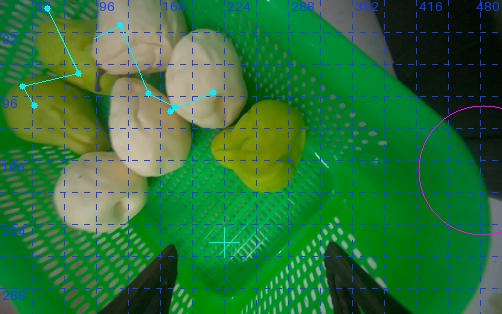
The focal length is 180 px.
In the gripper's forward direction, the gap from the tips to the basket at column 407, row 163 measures 0.016m.
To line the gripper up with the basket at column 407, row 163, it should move 0.080m to the right and 0.044m up.
